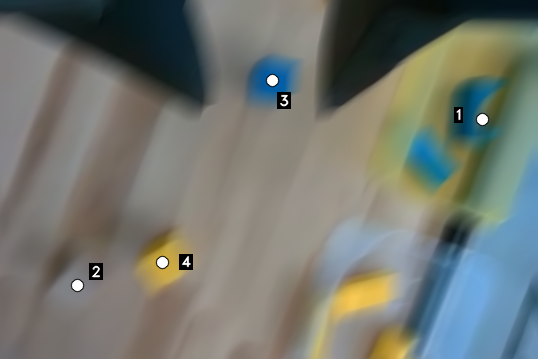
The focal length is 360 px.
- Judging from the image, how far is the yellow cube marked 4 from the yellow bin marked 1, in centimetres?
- 35.4 centimetres.
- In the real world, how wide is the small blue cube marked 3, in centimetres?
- 3.4 centimetres.
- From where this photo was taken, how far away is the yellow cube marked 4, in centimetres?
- 29.4 centimetres.
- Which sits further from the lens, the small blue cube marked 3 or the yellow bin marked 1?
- The yellow bin.
